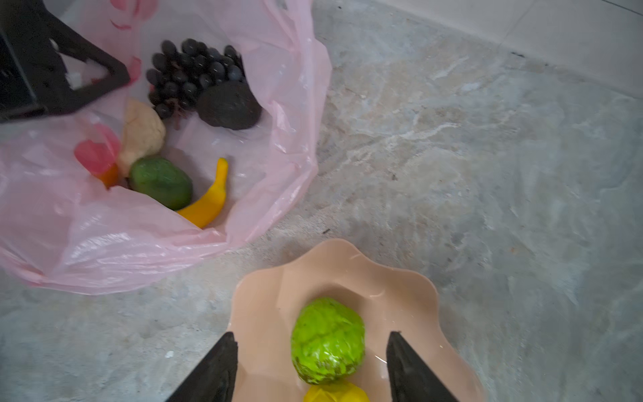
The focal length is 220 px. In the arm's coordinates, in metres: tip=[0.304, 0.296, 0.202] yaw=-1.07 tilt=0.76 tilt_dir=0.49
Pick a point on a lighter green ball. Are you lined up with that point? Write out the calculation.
Lighter green ball: at (327, 341)
Where the gripper would land if lowered straight down: (307, 313)
Gap right in the image ≈ 0.018 m
Gap up in the image ≈ -0.021 m
Image right, in the arm's axes = (cos(yaw), sin(yaw)) = (cos(-1.07), sin(-1.07)) = (0.480, -0.877)
Image up, in the arm's axes = (-sin(yaw), cos(yaw)) = (0.877, 0.480)
Move = gap right * image right + gap up * image up = 0.018 * (0.480, -0.877) + (-0.021) * (0.877, 0.480) = (-0.010, -0.026) m
Goal = tip + move = (0.304, 0.296) + (-0.010, -0.026) = (0.294, 0.270) m
Length of the move = sqrt((-0.010)^2 + (-0.026)^2) = 0.028 m
Lined up (within 0.02 m)? 0.028 >= 0.02, so no
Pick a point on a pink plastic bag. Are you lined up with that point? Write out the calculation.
Pink plastic bag: at (104, 244)
Where the gripper would land if lowered straight down: (307, 313)
Gap right in the image ≈ -0.169 m
Gap up in the image ≈ 0.057 m
Image right, in the arm's axes = (cos(yaw), sin(yaw)) = (cos(-1.07), sin(-1.07)) = (0.480, -0.877)
Image up, in the arm's axes = (-sin(yaw), cos(yaw)) = (0.877, 0.480)
Move = gap right * image right + gap up * image up = -0.169 * (0.480, -0.877) + 0.057 * (0.877, 0.480) = (-0.031, 0.176) m
Goal = tip + move = (0.304, 0.296) + (-0.031, 0.176) = (0.273, 0.472) m
Length of the move = sqrt((-0.031)^2 + 0.176^2) = 0.179 m
Lined up (within 0.02 m)? 0.179 >= 0.02, so no
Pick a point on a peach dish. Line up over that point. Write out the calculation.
Peach dish: at (265, 285)
Where the gripper would land if lowered straight down: (307, 313)
Gap right in the image ≈ -0.043 m
Gap up in the image ≈ 0.025 m
Image right, in the arm's axes = (cos(yaw), sin(yaw)) = (cos(-1.07), sin(-1.07)) = (0.480, -0.877)
Image up, in the arm's axes = (-sin(yaw), cos(yaw)) = (0.877, 0.480)
Move = gap right * image right + gap up * image up = -0.043 * (0.480, -0.877) + 0.025 * (0.877, 0.480) = (0.001, 0.050) m
Goal = tip + move = (0.304, 0.296) + (0.001, 0.050) = (0.305, 0.346) m
Length of the move = sqrt(0.001^2 + 0.050^2) = 0.050 m
Lined up already (within 0.02 m)? 0.050 >= 0.02, so no
